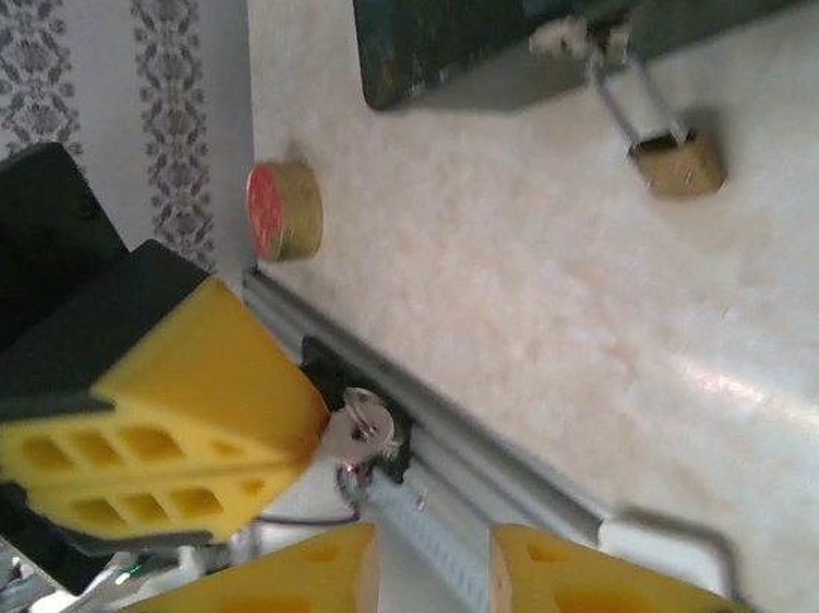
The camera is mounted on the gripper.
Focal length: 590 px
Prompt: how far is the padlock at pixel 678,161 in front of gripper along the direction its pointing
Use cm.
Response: 16.2cm

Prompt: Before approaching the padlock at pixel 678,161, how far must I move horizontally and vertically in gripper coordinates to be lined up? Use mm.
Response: 95mm right / 32mm up

